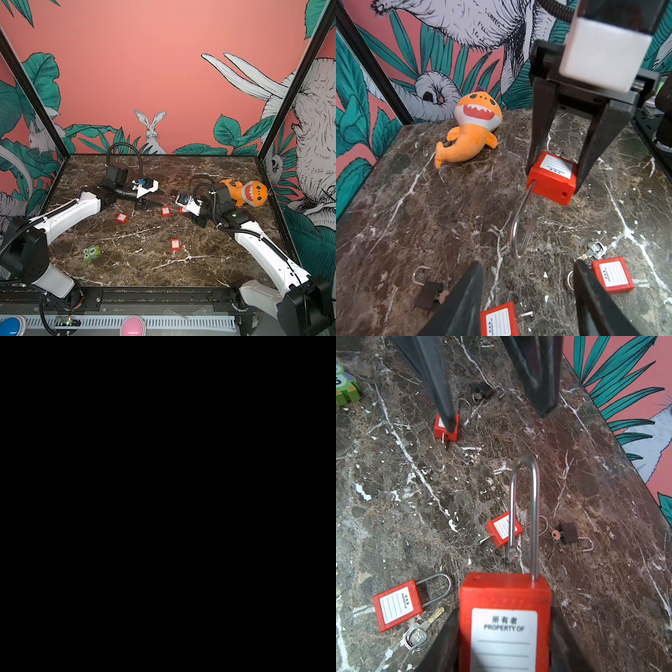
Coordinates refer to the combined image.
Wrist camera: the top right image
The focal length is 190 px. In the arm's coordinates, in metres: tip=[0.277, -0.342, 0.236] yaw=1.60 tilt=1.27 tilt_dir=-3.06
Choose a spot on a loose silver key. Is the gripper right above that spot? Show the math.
Loose silver key: pixel (594, 249)
Going straight down, the gripper lands at: (555, 330)
Error right in the picture ≈ 0.073 m
Error up in the picture ≈ 0.091 m
Picture right, in the arm's axes = (cos(yaw), sin(yaw)) = (cos(1.60), sin(1.60)) = (-0.029, 1.000)
Picture up, in the arm's axes = (-sin(yaw), cos(yaw)) = (-1.000, -0.029)
Move = error right * picture right + error up * picture up = 0.073 * (-0.029, 1.000) + 0.091 * (-1.000, -0.029) = (-0.093, 0.070) m
Goal = tip + move = (0.277, -0.342) + (-0.093, 0.070) = (0.184, -0.272) m
Distance to move = sqrt((-0.093)^2 + 0.070^2) = 0.116 m
Lined up (within 0.02 m)? 0.116 >= 0.02, so no
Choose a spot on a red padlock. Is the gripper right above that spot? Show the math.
Red padlock: pixel (551, 177)
Going straight down, the gripper lands at: (555, 330)
Error right in the picture ≈ 0.019 m, ignoring height (the point only appears left of the landing spot because of the viewpoint)
Error up in the picture ≈ 0.067 m
Picture right, in the arm's axes = (cos(yaw), sin(yaw)) = (cos(1.60), sin(1.60)) = (-0.029, 1.000)
Picture up, in the arm's axes = (-sin(yaw), cos(yaw)) = (-1.000, -0.029)
Move = error right * picture right + error up * picture up = 0.019 * (-0.029, 1.000) + 0.067 * (-1.000, -0.029) = (-0.068, 0.017) m
Goal = tip + move = (0.277, -0.342) + (-0.068, 0.017) = (0.209, -0.325) m
Distance to move = sqrt((-0.068)^2 + 0.017^2) = 0.070 m
Lined up (within 0.02 m)? 0.070 >= 0.02, so no
